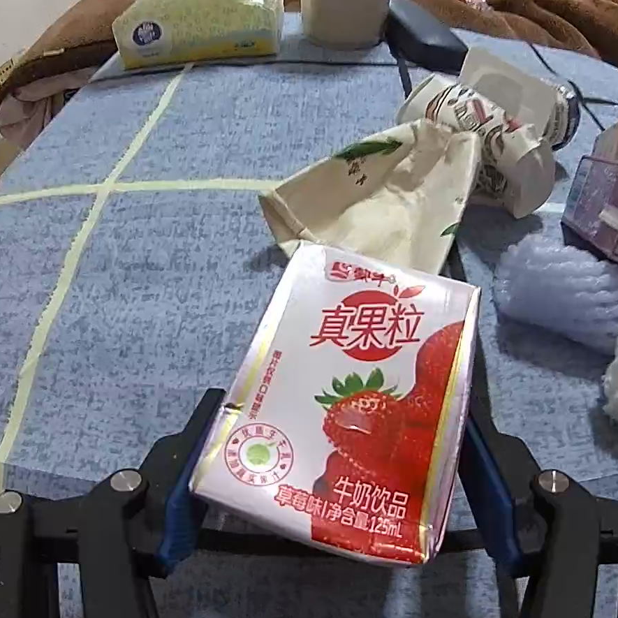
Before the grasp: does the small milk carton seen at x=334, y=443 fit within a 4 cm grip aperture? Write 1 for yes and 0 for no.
0

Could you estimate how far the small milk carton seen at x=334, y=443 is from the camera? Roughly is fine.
3 in

